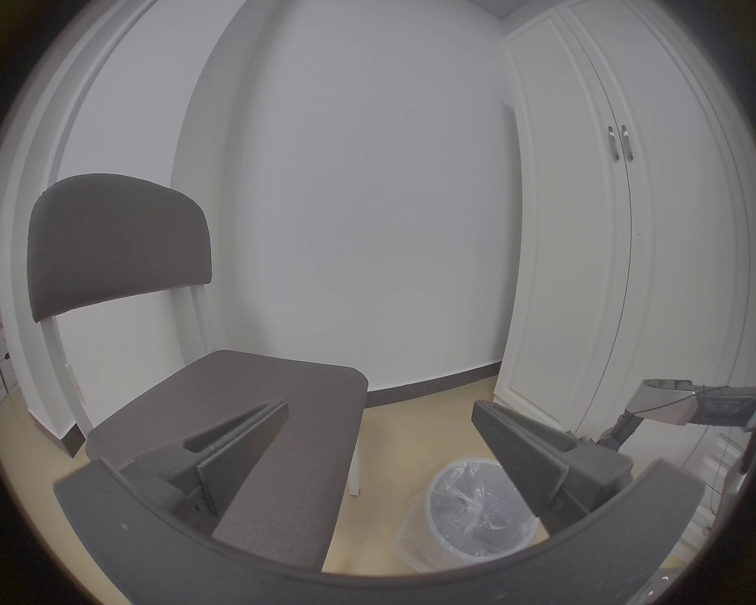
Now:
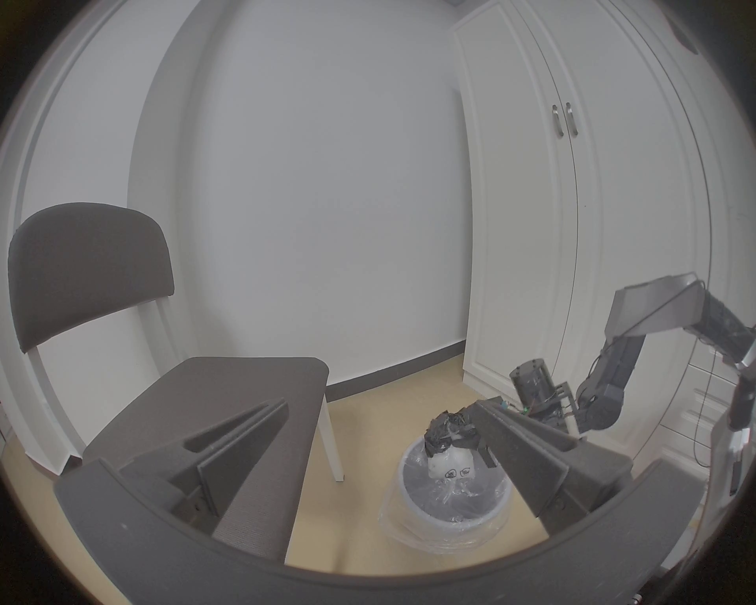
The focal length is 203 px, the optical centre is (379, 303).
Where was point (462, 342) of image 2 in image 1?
[496, 364]
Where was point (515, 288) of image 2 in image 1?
[560, 315]
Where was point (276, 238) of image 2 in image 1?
[320, 238]
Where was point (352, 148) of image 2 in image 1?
[403, 155]
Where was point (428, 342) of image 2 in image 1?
[461, 362]
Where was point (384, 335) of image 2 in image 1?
[417, 349]
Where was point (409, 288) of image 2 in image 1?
[449, 303]
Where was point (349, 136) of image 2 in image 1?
[401, 142]
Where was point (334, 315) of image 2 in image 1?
[370, 323]
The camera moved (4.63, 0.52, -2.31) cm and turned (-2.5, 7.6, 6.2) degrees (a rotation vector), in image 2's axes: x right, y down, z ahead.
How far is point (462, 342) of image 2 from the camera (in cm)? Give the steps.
Match in image 1: (496, 364)
Lens distortion: too large to triangulate
Depth by eye: about 117.2 cm
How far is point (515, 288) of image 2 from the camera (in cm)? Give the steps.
Match in image 1: (560, 315)
Lens distortion: too large to triangulate
Depth by eye: about 62.3 cm
